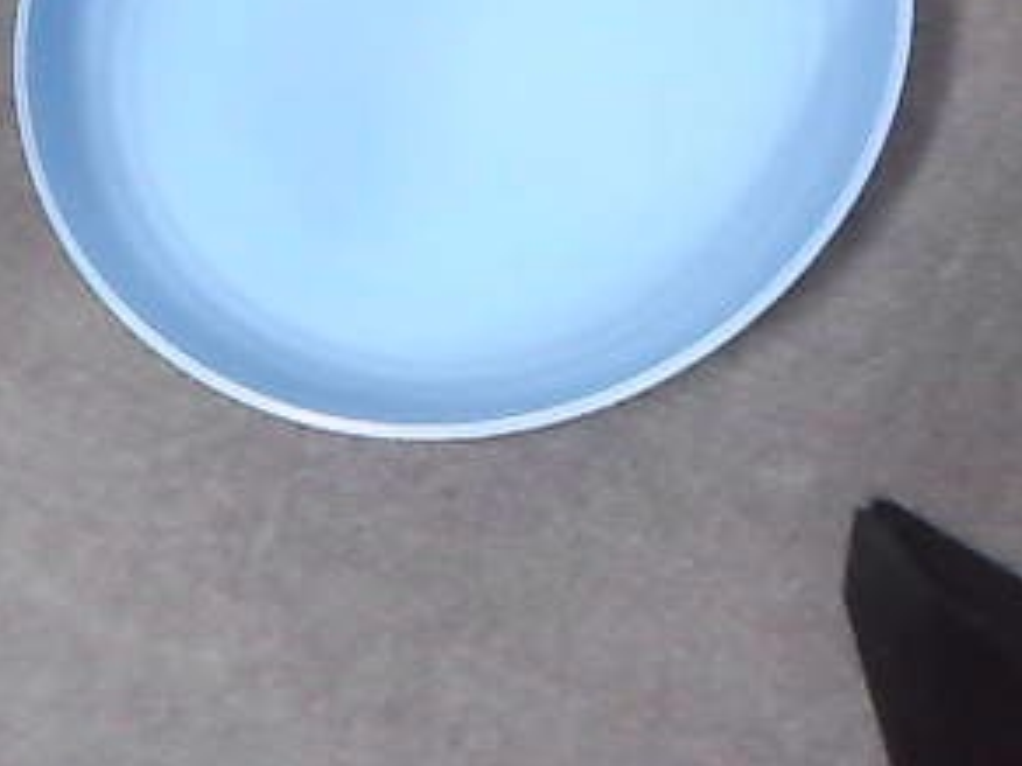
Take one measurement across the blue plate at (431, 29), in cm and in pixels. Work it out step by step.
Physical span ≈ 19.8 cm
Edges: (19, 29), (908, 29)
Span in the image = 908 - 19 = 889 px
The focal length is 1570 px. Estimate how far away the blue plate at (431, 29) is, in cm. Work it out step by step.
Distance from the camera = focal length × physical span / span in the image = 1570 × 19.8 / 889 = 35.0 cm
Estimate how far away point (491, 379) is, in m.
0.34
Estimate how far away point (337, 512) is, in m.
0.34
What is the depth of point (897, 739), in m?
0.11
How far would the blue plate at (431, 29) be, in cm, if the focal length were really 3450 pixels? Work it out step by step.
Distance from the camera = focal length × physical span / span in the image = 3450 × 19.8 / 889 = 76.8 cm
